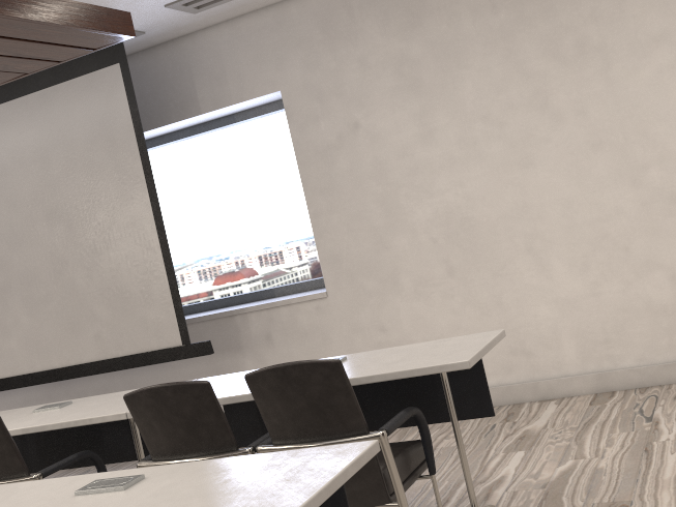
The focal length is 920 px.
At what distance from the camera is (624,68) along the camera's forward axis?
213 inches

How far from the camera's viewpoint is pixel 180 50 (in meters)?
6.55

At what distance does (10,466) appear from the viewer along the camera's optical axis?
3.74m

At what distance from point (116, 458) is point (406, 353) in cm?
175

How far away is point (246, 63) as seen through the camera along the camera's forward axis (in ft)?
20.8

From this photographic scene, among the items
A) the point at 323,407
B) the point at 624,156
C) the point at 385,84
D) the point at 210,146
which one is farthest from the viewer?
the point at 210,146

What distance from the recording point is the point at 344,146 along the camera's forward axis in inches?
242

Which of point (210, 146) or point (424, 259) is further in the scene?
point (210, 146)

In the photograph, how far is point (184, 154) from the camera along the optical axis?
713cm

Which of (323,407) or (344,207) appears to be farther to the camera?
(344,207)

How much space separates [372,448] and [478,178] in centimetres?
365

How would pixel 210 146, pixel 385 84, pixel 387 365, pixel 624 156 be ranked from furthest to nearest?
1. pixel 210 146
2. pixel 385 84
3. pixel 624 156
4. pixel 387 365

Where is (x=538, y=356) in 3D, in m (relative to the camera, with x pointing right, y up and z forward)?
(1.25, -0.64, 5.81)

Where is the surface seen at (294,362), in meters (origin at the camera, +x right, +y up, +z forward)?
(-0.15, -0.36, 3.10)

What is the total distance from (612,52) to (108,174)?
3.33m

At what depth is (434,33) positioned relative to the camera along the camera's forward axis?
582 centimetres

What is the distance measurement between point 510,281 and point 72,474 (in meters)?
3.49

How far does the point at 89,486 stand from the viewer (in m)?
2.59

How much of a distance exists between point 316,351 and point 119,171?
5.98 ft

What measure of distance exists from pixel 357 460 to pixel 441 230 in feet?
12.4

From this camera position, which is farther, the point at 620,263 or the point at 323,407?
the point at 620,263

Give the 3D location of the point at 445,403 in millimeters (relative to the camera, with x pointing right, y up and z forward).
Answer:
(452, -627, 3921)

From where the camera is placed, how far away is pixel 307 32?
242 inches
